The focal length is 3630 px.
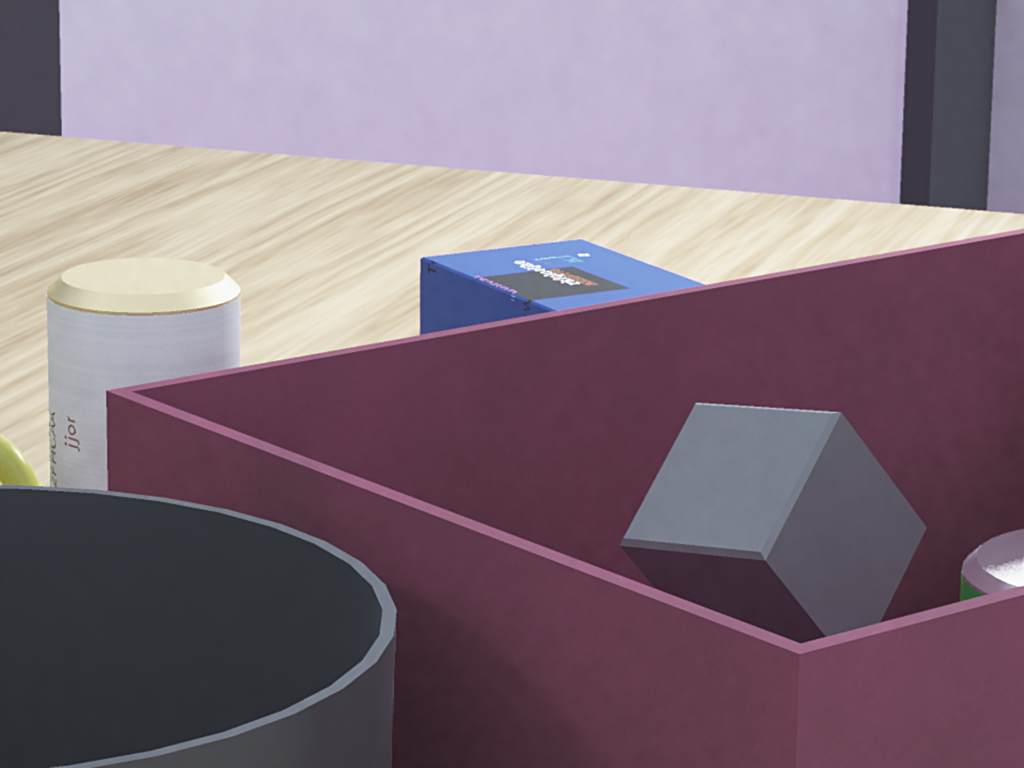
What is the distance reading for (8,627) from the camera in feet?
2.85

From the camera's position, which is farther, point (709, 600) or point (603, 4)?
point (603, 4)

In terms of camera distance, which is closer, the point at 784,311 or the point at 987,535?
the point at 784,311

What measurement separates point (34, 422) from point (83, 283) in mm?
375

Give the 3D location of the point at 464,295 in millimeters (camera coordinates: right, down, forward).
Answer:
(-16, -31, 1256)

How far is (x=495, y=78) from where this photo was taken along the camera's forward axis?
4.32 m

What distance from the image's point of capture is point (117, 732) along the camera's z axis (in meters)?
0.87

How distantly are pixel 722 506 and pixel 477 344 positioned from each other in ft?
0.37

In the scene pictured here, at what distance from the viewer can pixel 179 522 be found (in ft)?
2.79

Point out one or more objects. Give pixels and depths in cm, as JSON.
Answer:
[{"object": "block", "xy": [775, 522], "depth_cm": 90.4}]

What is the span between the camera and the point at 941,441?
1129mm

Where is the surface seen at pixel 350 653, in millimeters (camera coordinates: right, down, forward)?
(-36, 60, 811)

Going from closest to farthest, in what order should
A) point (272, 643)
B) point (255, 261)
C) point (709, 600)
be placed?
point (272, 643) < point (709, 600) < point (255, 261)

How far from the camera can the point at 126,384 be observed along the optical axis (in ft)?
3.21

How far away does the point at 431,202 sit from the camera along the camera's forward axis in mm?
1753

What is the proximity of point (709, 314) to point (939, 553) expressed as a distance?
5.34 inches

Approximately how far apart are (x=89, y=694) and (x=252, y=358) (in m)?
0.59

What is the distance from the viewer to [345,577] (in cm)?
81.1
